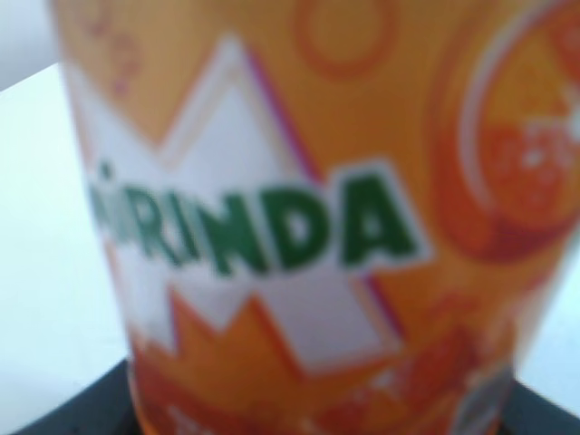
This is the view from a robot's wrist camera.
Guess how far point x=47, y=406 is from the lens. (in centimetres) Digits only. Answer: 18.5
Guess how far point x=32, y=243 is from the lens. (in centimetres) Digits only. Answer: 25.8
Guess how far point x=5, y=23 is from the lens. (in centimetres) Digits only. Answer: 40.4
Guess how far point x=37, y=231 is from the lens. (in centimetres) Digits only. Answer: 26.6
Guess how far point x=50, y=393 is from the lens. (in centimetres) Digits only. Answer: 19.0
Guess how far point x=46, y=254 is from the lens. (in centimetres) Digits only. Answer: 25.2
